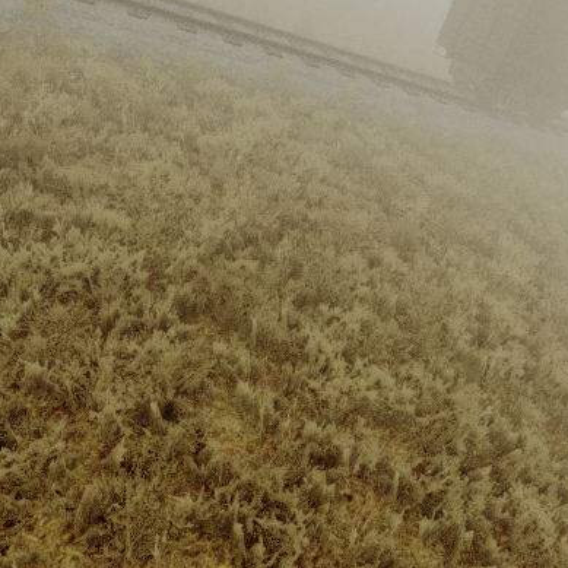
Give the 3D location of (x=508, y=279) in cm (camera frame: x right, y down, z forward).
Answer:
(318, -6, 622)

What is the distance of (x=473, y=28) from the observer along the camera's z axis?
1226cm

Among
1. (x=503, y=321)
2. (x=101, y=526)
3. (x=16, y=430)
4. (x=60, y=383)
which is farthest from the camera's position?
(x=503, y=321)

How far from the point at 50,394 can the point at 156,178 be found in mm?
2648

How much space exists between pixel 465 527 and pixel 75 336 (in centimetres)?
351

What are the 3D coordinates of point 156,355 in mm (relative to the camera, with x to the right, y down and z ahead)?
(-1005, 564, 4088)

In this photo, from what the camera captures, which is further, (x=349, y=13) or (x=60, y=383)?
(x=349, y=13)

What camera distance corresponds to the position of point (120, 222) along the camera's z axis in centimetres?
512

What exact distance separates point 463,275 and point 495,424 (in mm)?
2385

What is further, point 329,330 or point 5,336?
point 329,330

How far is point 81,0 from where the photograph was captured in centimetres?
953

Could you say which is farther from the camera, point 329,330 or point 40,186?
point 40,186

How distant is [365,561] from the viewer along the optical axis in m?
3.50

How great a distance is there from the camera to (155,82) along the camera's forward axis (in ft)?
28.4

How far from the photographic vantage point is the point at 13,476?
11.3 feet

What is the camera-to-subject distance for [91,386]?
3.75 metres

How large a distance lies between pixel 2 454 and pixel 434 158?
8904 millimetres

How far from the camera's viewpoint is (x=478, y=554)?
3.73 metres

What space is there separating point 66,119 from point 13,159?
4.70 ft

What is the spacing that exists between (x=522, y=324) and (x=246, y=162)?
456 cm

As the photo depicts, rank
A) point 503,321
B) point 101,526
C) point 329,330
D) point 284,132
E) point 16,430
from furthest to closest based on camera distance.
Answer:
point 284,132, point 503,321, point 329,330, point 16,430, point 101,526

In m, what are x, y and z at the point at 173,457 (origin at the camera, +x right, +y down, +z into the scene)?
(-0.77, 1.23, 3.65)

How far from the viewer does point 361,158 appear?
800 cm
